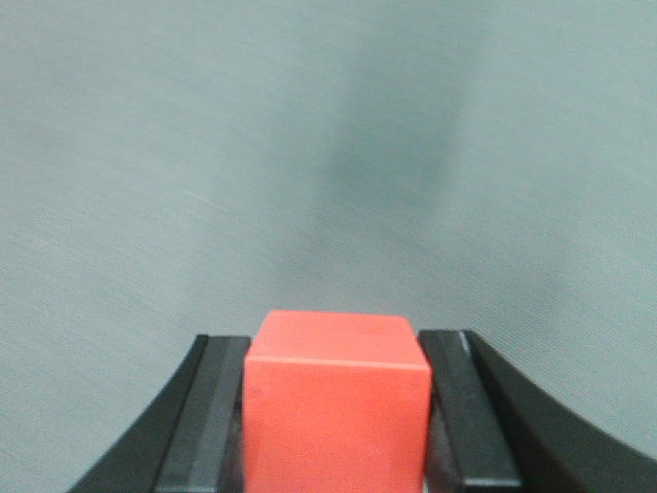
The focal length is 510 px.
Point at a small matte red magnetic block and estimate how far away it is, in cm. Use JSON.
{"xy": [339, 382], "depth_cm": 9.4}
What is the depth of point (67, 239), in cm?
24.1
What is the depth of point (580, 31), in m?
0.26
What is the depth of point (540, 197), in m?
0.25
